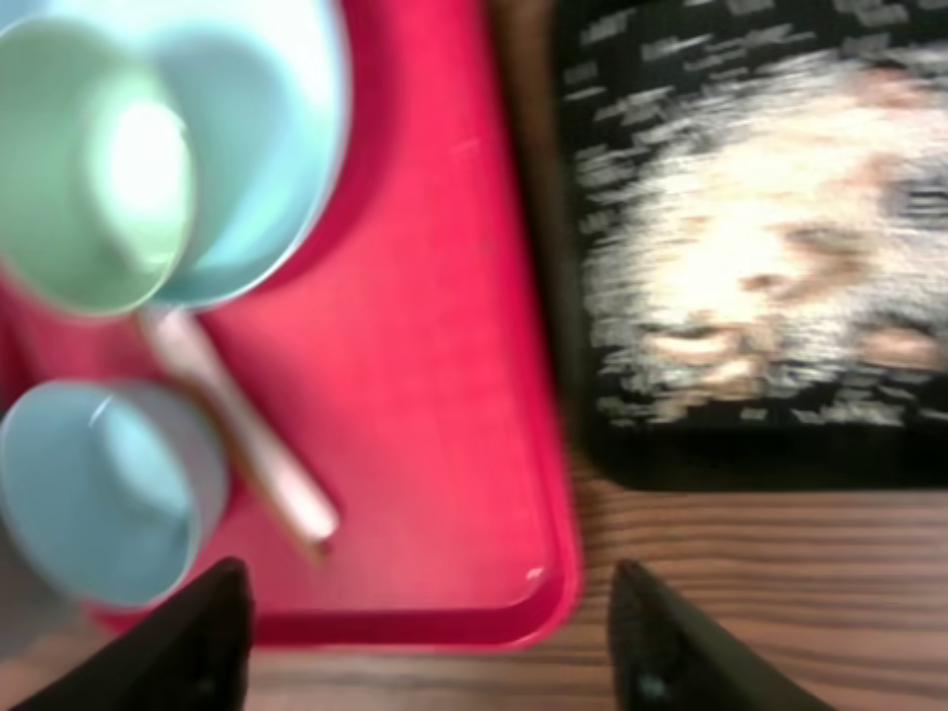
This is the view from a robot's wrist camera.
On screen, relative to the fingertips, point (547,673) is lower.
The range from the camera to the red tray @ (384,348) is 29.9 centimeters.
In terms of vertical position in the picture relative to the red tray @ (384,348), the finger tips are further down.
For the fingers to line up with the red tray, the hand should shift 2.2 centimeters left.
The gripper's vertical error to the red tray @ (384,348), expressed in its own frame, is 5.1 centimeters down.
